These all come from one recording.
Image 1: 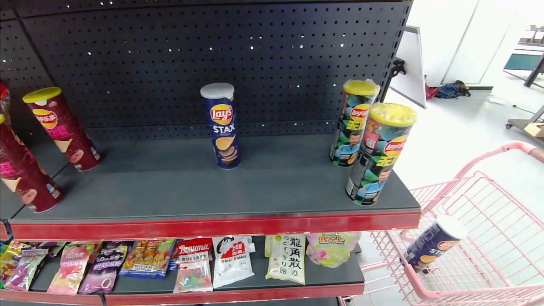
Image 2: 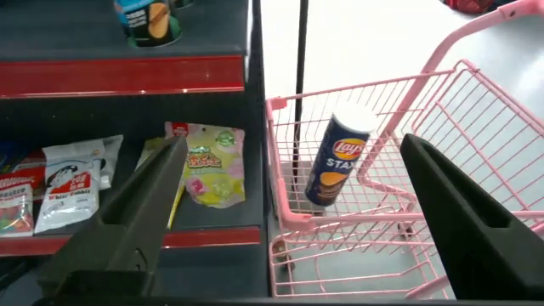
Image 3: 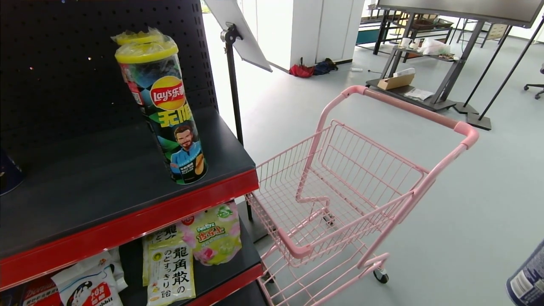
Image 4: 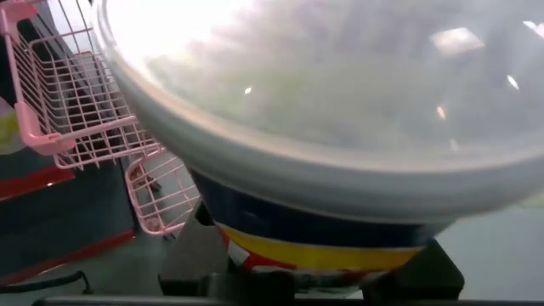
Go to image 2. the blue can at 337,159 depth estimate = 18 in.
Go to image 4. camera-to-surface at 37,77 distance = 19 in.
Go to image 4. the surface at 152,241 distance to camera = 39 in.
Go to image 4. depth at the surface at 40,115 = 17 in.
